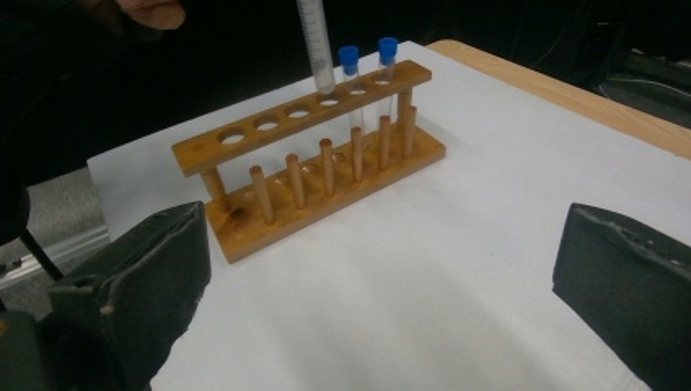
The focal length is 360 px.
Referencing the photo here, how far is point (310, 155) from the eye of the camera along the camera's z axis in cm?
39.2

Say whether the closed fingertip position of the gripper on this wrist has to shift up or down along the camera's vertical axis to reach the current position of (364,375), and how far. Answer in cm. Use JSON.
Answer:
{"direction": "down", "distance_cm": 11.0}

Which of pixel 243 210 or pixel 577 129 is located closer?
pixel 243 210

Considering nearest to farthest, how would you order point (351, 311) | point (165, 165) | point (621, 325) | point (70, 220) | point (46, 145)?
1. point (621, 325)
2. point (351, 311)
3. point (165, 165)
4. point (46, 145)
5. point (70, 220)

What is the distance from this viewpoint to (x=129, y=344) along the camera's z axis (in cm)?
5.9

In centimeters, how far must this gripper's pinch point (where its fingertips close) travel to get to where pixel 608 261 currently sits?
6.1

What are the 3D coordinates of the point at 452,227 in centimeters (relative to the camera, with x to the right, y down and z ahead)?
(9.4, 2.8, 31.0)

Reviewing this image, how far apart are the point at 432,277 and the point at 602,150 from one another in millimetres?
251

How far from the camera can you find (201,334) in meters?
0.253

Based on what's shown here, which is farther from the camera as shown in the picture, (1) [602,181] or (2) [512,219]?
(1) [602,181]

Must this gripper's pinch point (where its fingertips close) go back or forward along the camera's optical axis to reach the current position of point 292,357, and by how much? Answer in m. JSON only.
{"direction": "forward", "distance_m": 0.126}

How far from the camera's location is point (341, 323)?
253mm

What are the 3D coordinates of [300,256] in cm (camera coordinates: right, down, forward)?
(-3.7, 5.2, 29.7)

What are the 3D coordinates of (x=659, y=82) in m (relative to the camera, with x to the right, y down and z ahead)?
(1.458, -0.524, 1.634)

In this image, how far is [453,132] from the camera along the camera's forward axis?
1.340 ft

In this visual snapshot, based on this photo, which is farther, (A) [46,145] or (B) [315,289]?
(A) [46,145]

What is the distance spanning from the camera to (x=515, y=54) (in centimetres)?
142.2

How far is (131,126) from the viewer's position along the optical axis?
107.8 centimetres

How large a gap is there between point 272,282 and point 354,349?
8.3 cm

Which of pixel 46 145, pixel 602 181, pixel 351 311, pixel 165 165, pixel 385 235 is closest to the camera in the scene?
pixel 351 311

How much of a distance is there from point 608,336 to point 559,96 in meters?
0.503

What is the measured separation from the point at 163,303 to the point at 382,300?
0.697ft

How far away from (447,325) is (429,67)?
401mm

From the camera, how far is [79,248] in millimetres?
1140

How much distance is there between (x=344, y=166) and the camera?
35.2cm

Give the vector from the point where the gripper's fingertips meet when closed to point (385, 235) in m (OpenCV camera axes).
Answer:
(0.026, 0.028, 0.195)

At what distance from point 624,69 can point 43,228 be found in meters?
2.601
